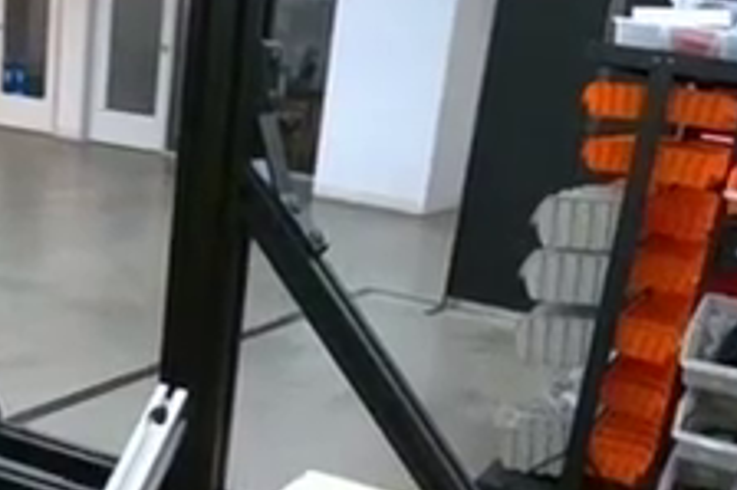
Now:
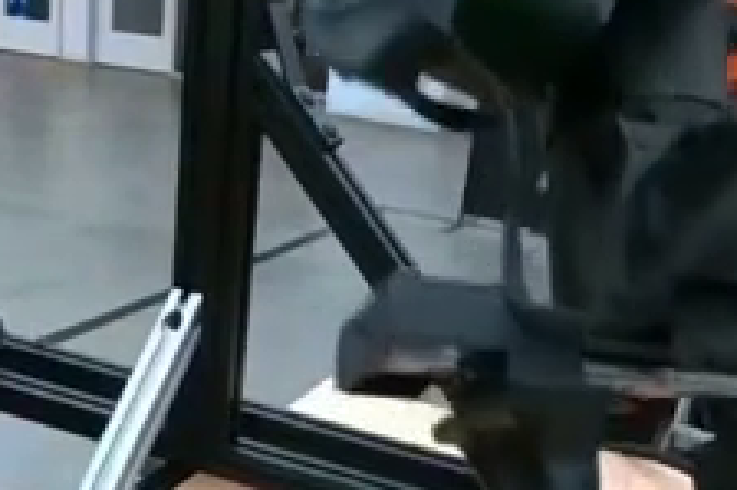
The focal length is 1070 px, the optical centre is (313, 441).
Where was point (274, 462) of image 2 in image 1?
out of view
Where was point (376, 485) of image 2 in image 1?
out of view
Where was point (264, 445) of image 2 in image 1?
out of view
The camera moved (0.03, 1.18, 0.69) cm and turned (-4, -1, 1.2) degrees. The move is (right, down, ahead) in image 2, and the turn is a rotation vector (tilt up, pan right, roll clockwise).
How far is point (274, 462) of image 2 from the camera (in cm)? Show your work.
In image 1: out of view, so can't triangulate
Depth ≈ 62.5 cm
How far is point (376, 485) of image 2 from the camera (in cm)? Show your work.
In image 1: out of view, so can't triangulate
Depth ≈ 61.6 cm
